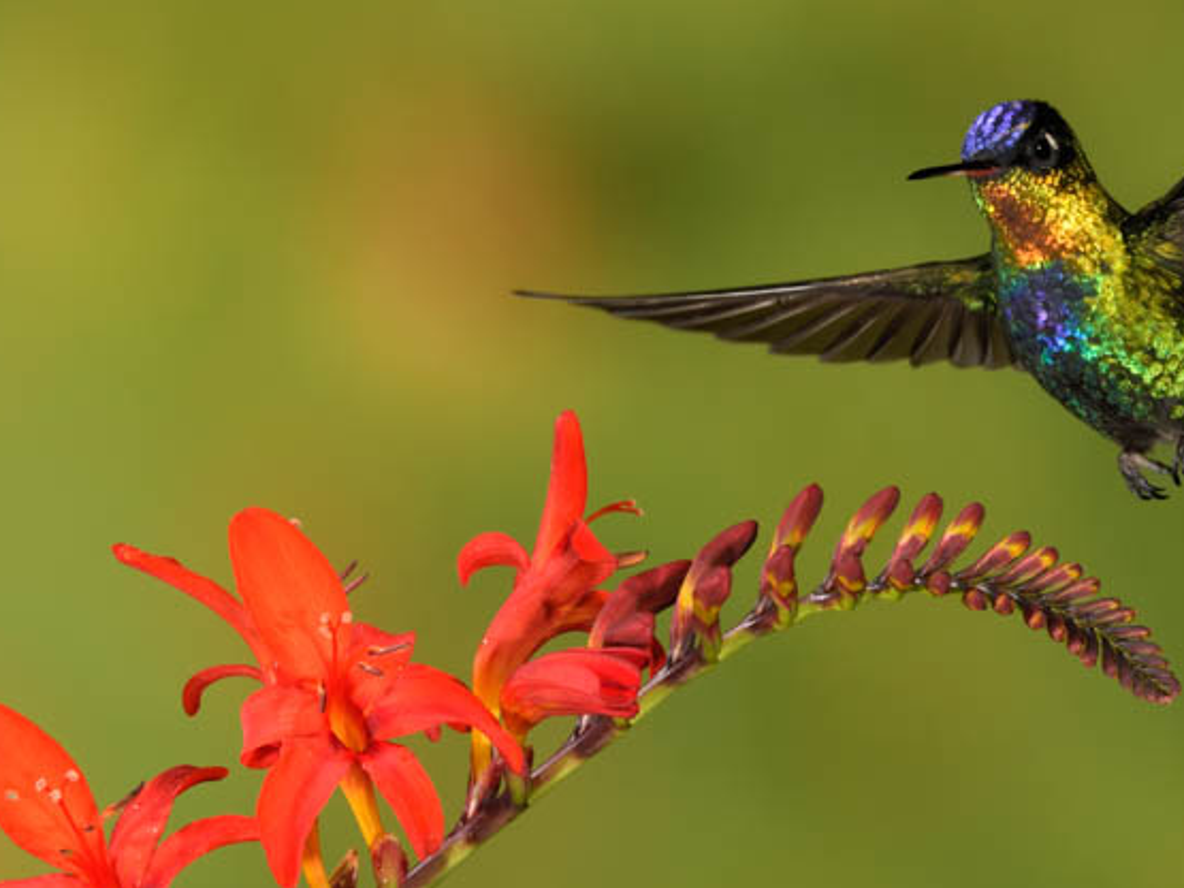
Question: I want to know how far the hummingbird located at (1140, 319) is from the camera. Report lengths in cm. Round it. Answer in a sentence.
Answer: The z-distance from the camera to the hummingbird located at (1140, 319) is 37 cm.

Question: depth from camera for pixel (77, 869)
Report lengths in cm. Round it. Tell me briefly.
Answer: The distance between the lens and pixel (77, 869) is 34 cm.

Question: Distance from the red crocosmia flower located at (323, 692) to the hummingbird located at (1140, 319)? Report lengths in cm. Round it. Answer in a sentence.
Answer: From the hummingbird located at (1140, 319) to the red crocosmia flower located at (323, 692) it is 11 cm.

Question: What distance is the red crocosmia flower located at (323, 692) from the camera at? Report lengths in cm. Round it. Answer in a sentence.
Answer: From where the picture was taken, the red crocosmia flower located at (323, 692) is about 33 cm away.

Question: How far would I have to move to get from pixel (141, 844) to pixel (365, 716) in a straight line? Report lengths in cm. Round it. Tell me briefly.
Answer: Pixel (141, 844) and pixel (365, 716) sit about 3 cm from each other.

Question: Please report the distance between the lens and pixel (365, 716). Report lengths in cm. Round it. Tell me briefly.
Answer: The z-distance from the camera to pixel (365, 716) is 33 cm.

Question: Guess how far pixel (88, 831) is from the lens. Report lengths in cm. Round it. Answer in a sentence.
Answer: In this image, the depth of pixel (88, 831) is roughly 33 cm.

